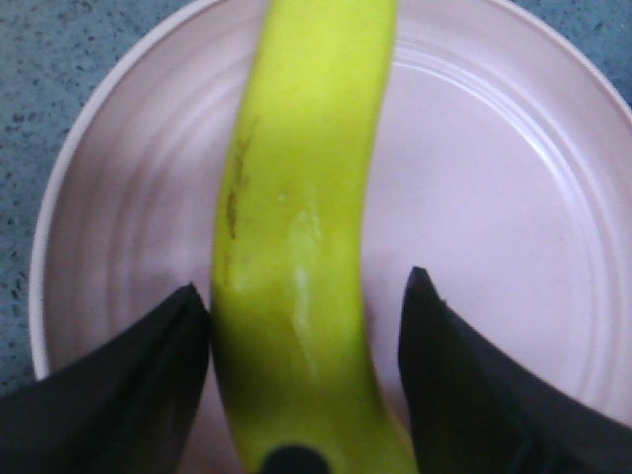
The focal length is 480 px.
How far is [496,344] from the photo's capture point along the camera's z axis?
0.163 metres

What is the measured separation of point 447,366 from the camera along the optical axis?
9.9 cm

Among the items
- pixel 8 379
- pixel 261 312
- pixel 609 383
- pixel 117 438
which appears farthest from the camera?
pixel 609 383

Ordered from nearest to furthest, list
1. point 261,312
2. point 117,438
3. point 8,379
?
point 117,438, point 261,312, point 8,379

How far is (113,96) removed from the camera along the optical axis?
5.28 inches

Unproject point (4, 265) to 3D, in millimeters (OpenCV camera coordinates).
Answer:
(-92, 15, 143)

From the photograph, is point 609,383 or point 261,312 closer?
point 261,312

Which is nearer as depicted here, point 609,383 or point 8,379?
point 8,379

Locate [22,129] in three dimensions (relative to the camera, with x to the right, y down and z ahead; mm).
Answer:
(-92, -27, 153)

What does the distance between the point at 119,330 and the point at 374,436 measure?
2.87 inches

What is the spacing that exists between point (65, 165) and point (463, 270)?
0.126m

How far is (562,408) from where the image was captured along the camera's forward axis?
0.073 meters

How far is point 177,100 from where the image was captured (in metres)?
0.151

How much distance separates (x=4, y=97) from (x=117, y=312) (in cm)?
8.0

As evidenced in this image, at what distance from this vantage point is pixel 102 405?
2.73 inches

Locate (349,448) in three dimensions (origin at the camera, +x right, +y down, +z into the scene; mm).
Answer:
(7, 52, 108)

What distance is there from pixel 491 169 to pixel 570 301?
53 mm

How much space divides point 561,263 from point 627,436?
11.6 centimetres

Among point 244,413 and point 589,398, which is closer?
point 244,413

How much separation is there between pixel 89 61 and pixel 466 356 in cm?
14.7

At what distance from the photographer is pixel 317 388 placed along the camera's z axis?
106mm

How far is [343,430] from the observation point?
108 millimetres

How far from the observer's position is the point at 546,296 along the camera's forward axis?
0.169 meters
